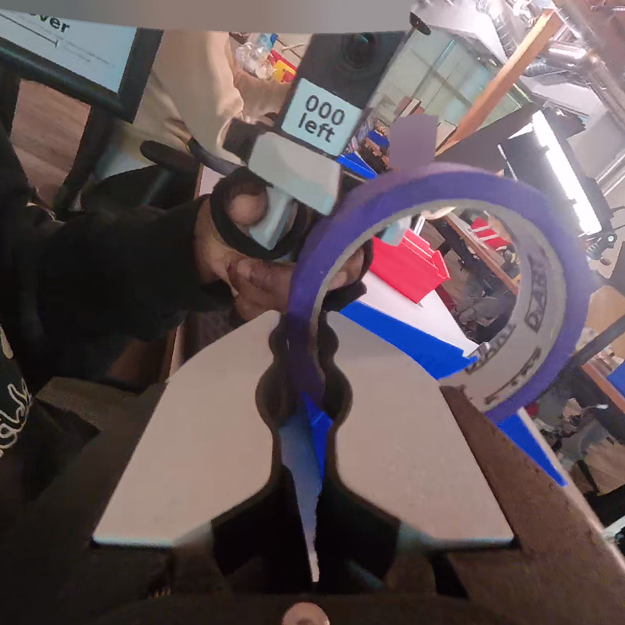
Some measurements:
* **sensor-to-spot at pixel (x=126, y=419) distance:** 82 mm
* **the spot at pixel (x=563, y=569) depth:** 58 mm
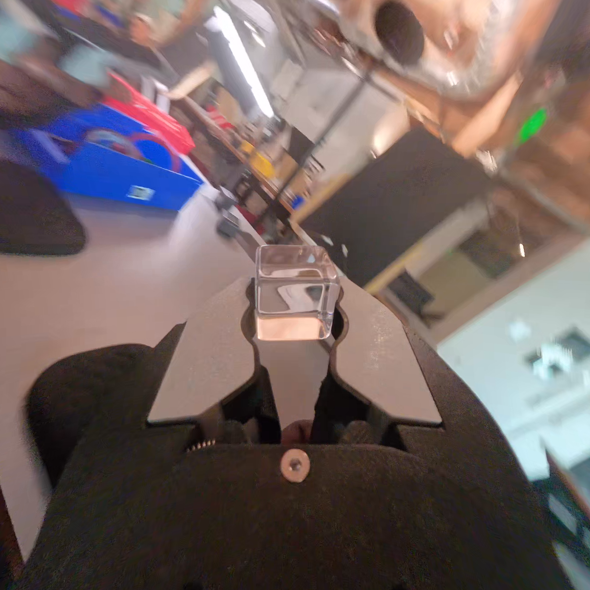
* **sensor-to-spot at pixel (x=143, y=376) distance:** 72 mm
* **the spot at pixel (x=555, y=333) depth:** 3632 mm
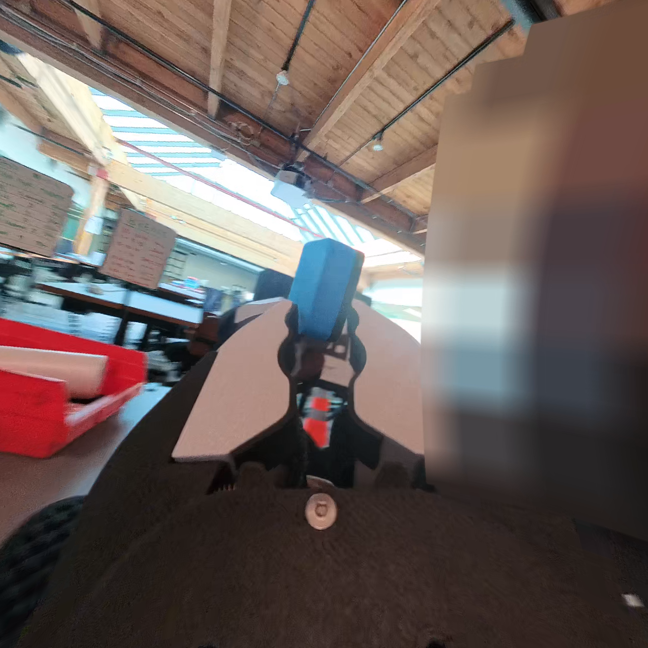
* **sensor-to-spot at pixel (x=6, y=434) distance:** 316 mm
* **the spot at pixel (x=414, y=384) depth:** 81 mm
